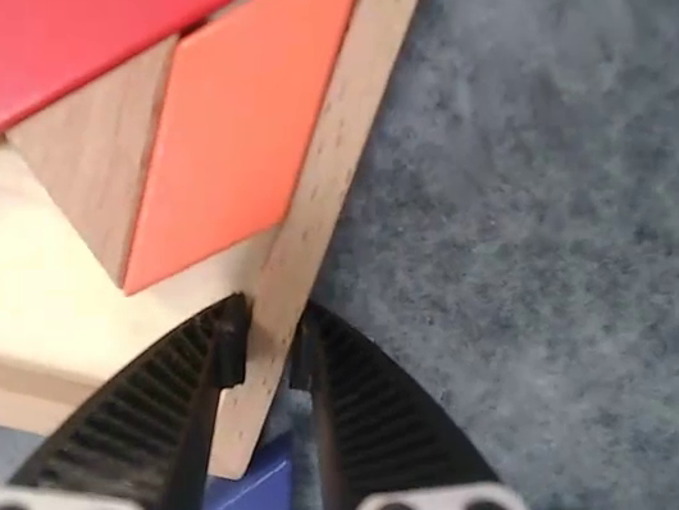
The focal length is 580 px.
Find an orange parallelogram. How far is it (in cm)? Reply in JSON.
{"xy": [241, 123], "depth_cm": 9.6}
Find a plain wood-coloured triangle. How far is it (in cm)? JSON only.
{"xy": [92, 156], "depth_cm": 9.8}
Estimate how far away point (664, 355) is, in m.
0.12
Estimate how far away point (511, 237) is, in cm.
11.3
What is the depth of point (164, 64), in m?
0.09
